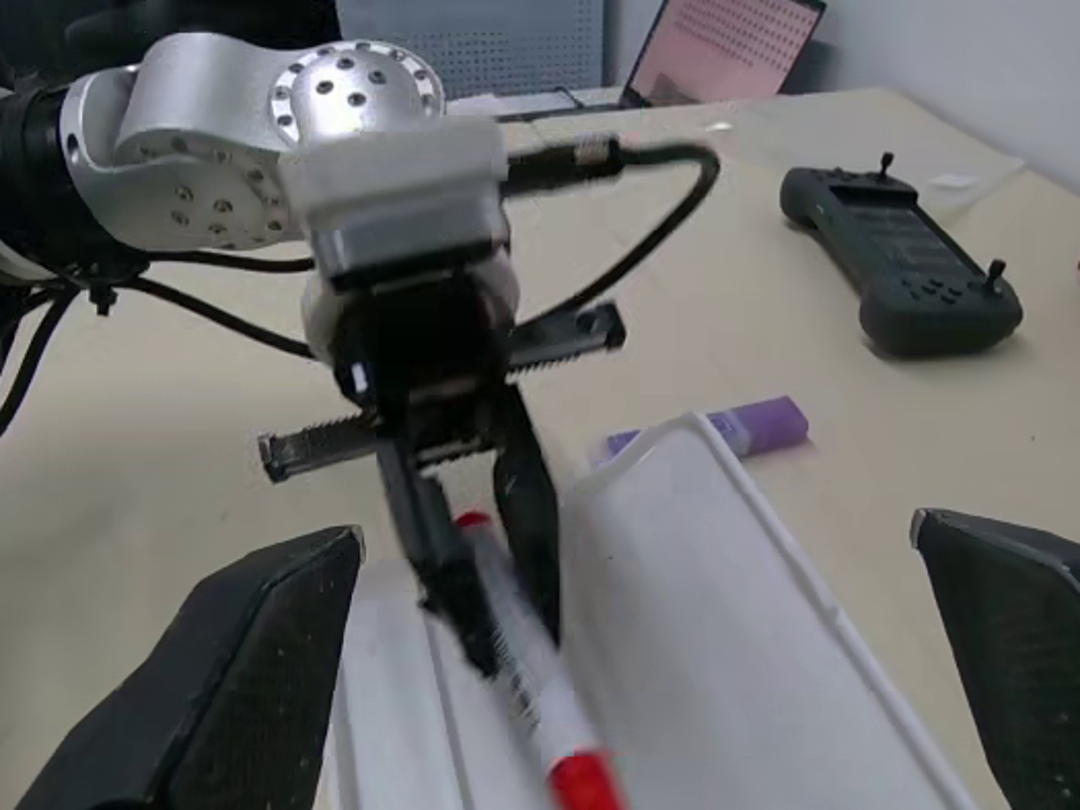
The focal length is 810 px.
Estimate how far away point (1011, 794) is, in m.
0.08
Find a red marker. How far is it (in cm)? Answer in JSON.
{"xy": [544, 706], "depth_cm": 21.2}
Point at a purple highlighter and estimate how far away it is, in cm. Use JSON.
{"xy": [760, 428], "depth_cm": 40.3}
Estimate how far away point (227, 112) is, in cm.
25.6
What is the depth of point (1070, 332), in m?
0.51
